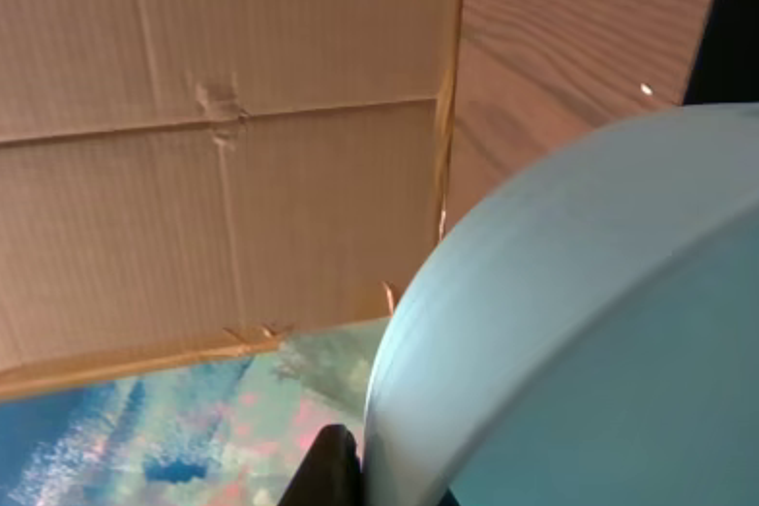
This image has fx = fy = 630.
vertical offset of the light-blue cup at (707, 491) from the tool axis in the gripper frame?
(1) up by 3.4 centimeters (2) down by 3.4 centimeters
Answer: 2
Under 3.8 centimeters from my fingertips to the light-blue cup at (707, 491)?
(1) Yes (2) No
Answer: 2
